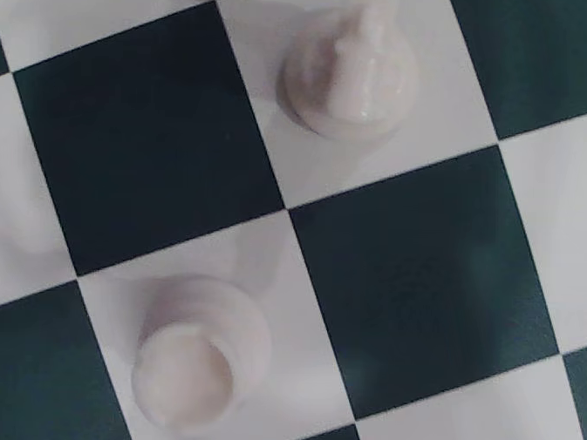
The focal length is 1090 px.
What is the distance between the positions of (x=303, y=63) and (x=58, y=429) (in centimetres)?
7.6

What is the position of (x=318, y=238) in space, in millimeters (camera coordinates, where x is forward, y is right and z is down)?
(181, 4, 3)

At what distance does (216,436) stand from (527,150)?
2.84 inches

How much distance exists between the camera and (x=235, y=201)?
0.181m

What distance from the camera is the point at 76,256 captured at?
0.595 ft

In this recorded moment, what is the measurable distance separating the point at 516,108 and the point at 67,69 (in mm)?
77

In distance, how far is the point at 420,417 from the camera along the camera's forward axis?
0.594 ft

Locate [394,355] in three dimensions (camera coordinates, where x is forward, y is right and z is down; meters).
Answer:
(0.181, 0.017, 0.023)

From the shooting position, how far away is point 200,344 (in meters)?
0.149

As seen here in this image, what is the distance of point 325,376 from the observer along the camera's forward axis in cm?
18.1

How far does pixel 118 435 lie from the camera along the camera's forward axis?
0.182m

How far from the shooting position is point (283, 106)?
0.180m

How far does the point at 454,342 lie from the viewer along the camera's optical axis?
181 millimetres

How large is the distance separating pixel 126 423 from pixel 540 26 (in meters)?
0.099

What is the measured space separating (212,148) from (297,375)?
41 millimetres

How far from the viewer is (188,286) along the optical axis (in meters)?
0.180

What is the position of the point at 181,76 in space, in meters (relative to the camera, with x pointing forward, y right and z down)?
(0.180, -0.019, -0.024)

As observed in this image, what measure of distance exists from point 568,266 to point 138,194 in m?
0.074
